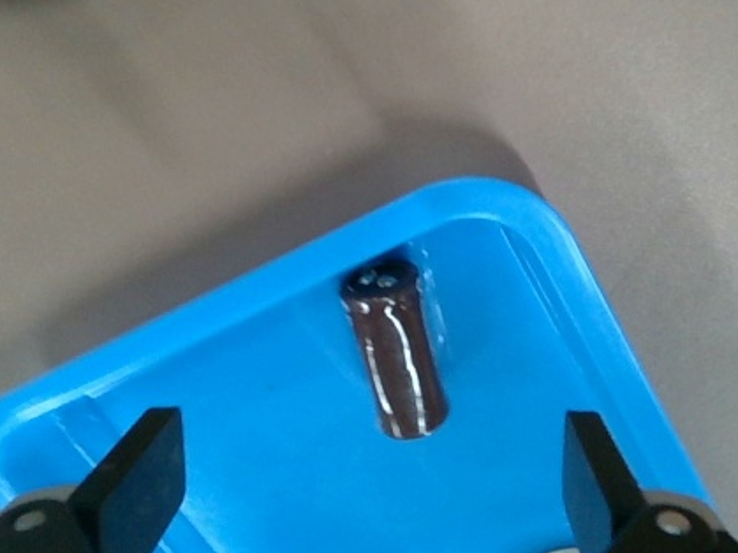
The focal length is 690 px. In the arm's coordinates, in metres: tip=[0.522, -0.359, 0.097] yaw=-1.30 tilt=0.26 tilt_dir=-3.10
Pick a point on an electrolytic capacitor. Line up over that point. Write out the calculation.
Electrolytic capacitor: pixel (393, 353)
Going straight down, the gripper lands at: (399, 295)
Offset right in the image ≈ -0.002 m
Offset up in the image ≈ -0.021 m
Image right, in the arm's axes = (cos(yaw), sin(yaw)) = (cos(-1.30), sin(-1.30)) = (0.267, -0.964)
Image up, in the arm's axes = (-sin(yaw), cos(yaw)) = (0.964, 0.267)
Move = offset right × image right + offset up × image up = -0.002 × (0.267, -0.964) + (-0.021) × (0.964, 0.267) = (-0.021, -0.004) m
Goal = tip + move = (0.522, -0.359) + (-0.021, -0.004) = (0.501, -0.363) m
Distance to move = √((-0.021)² + (-0.004)²) = 0.021 m
Lined up to begin with (within 0.02 m)? 0.021 ≥ 0.02, so no
